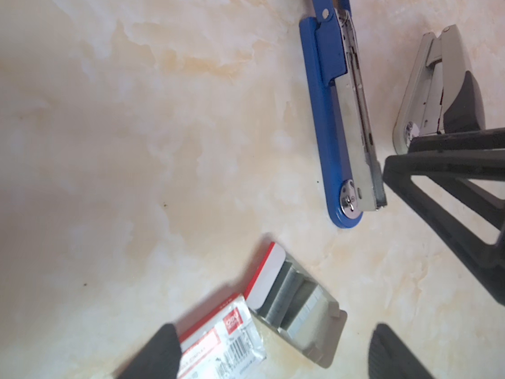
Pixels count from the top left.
How far off is the blue stapler at 342,125 from the hand's fingertips?
a) 74 mm
b) 159 mm
c) 16 mm
d) 34 mm
b)
Is the grey stapler at 441,108 positioned less than 500 mm from the arm's fingertips?
a) No
b) Yes
b)
